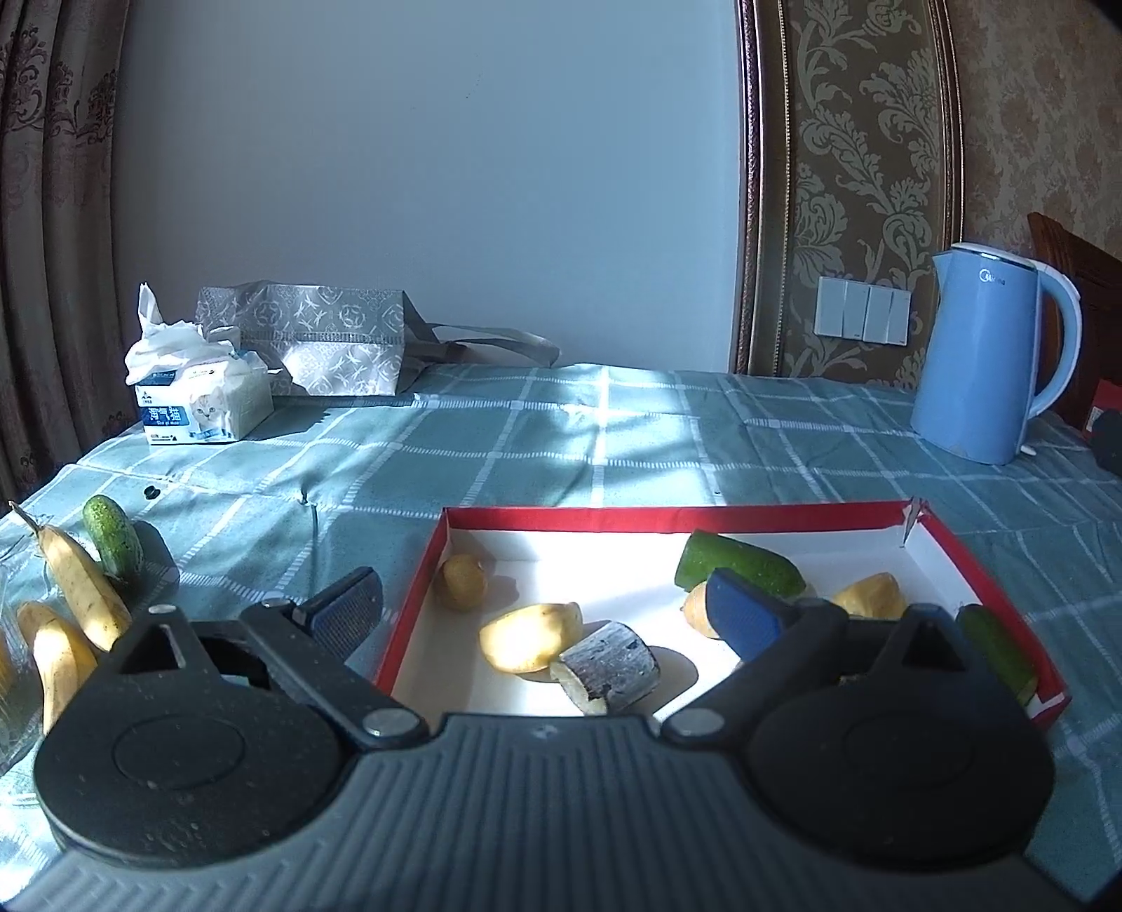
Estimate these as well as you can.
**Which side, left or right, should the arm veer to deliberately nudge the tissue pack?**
Left

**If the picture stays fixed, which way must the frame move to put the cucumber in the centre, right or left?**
Left

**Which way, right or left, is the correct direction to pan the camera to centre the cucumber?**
Left

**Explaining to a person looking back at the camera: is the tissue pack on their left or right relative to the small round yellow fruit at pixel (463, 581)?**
Right

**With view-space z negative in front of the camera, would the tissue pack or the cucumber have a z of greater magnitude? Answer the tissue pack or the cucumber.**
The tissue pack

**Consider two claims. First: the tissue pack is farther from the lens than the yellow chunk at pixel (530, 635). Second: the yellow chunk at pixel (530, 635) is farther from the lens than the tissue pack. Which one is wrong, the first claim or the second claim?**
The second claim

